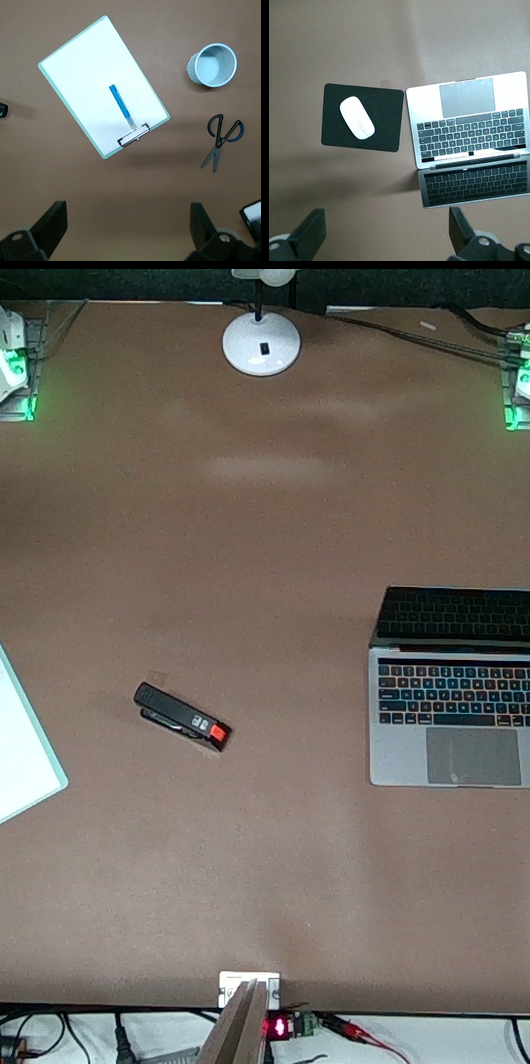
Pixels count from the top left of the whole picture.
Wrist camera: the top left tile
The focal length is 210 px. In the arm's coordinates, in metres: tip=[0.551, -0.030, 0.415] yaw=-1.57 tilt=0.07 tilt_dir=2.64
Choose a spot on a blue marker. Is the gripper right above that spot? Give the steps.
Blue marker: at (120, 106)
Where the gripper would land: (143, 126)
Error right in the image ≈ -0.061 m
Error up in the image ≈ 0.057 m
Image right, in the arm's axes = (cos(yaw), sin(yaw)) = (cos(-1.57), sin(-1.57)) = (0.001, -1.000)
Image up, in the arm's axes = (-sin(yaw), cos(yaw)) = (1.000, 0.001)
Move = error right × image right + error up × image up = -0.061 × (0.001, -1.000) + 0.057 × (1.000, 0.001) = (0.057, 0.061) m
New position = tip + move = (0.551, -0.030) + (0.057, 0.061) = (0.608, 0.031) m
Length of the move = √(0.057² + 0.061²) = 0.083 m
Lined up (within 0.02 m)? 0.083 ≥ 0.02, so no
